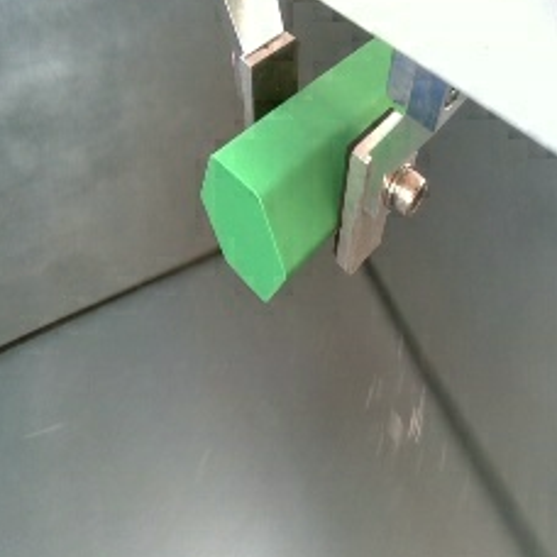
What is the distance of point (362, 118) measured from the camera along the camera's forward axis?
133 millimetres

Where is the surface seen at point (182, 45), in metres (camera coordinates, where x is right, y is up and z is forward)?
(-0.081, 0.148, 0.322)

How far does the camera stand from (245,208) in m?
0.12

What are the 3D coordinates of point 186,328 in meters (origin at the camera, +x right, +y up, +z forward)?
(-0.077, -0.032, 0.323)

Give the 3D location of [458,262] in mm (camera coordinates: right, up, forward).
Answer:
(135, 9, 285)

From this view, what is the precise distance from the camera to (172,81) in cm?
32.3

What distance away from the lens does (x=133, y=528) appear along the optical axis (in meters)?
0.25

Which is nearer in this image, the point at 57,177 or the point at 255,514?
the point at 255,514

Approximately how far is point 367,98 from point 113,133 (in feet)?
0.82

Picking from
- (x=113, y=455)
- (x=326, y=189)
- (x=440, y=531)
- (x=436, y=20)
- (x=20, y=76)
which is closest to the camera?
(x=436, y=20)

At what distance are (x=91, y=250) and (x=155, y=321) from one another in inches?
2.72

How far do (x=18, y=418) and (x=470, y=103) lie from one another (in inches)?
15.53

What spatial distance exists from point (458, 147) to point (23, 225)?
0.35 meters

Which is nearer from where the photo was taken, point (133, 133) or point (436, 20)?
point (436, 20)

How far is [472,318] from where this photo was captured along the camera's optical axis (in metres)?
0.27

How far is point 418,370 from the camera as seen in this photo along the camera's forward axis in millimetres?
298

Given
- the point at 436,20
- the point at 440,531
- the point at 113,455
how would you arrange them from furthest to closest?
the point at 113,455
the point at 440,531
the point at 436,20

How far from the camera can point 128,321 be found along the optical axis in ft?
1.08

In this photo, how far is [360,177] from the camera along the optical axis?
0.11m

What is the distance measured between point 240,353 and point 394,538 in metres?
0.15

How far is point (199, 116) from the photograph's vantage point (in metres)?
0.33

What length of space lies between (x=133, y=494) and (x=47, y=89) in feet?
0.79

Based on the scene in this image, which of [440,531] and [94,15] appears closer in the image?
[440,531]
